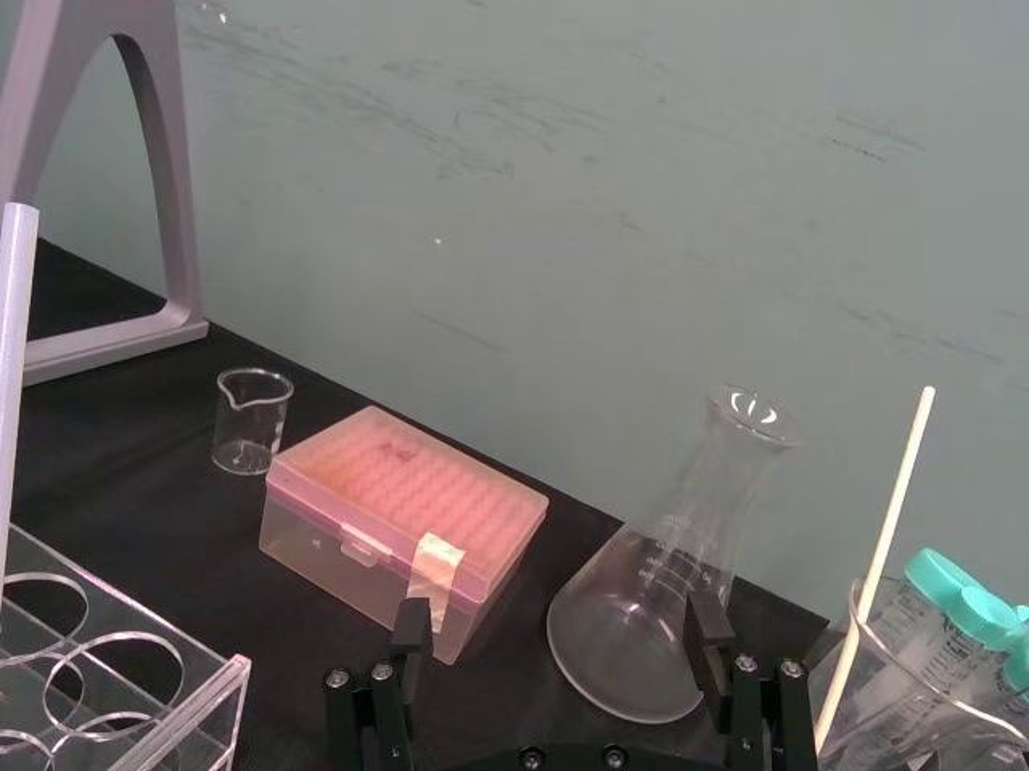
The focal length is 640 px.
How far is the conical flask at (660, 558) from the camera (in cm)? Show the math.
Actual size ≈ 15.4 cm
Edges: (604, 710), (723, 390)
Size in pixels = √((723 - 604)² + (710 - 390)²) = 341 px
Depth = focal length · actual size / size in pixels = 640 · 15.4 / 341 = 28.9 cm
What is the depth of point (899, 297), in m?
0.56
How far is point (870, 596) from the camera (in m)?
0.27
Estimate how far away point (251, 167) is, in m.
0.73
